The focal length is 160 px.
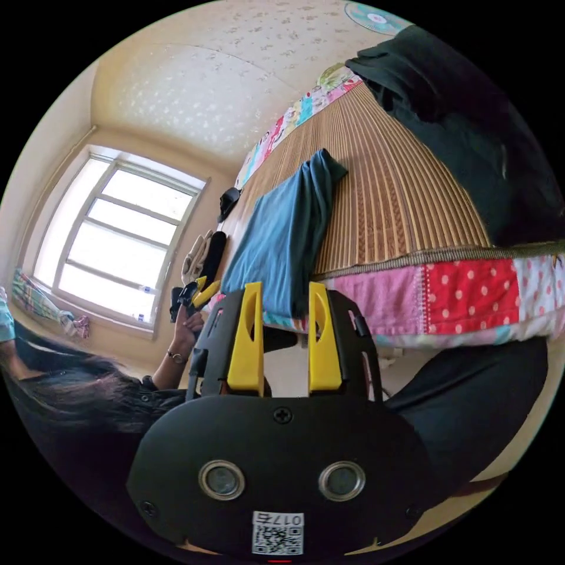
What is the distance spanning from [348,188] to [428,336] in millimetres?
249

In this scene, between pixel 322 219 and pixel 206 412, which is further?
pixel 322 219

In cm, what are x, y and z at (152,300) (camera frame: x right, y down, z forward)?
(-126.7, 11.9, 129.8)

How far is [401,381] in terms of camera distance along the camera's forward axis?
0.513 m

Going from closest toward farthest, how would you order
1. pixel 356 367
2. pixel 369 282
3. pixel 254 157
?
1. pixel 356 367
2. pixel 369 282
3. pixel 254 157

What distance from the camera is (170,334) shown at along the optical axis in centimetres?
129.0

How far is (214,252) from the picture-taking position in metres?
0.792

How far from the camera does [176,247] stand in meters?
1.377

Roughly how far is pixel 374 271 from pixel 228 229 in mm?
881

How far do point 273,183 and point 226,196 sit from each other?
66.9 cm

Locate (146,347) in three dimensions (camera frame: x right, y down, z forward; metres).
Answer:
(-1.260, 0.545, 1.150)

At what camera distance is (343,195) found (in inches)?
9.72

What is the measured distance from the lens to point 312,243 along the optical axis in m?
0.253

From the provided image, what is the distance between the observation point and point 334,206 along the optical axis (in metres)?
0.257

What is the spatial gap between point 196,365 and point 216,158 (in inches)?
86.40

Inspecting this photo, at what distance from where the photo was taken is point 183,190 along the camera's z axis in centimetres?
152.9

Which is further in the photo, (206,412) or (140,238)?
(140,238)

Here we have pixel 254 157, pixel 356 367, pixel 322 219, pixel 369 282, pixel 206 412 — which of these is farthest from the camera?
pixel 254 157

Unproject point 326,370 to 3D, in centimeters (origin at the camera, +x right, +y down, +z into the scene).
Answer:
(1.8, 3.5, 6.4)

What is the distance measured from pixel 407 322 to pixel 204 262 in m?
0.830

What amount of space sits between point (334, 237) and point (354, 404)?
22.9 cm

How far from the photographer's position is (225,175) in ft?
5.367

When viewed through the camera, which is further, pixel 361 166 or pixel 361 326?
pixel 361 166
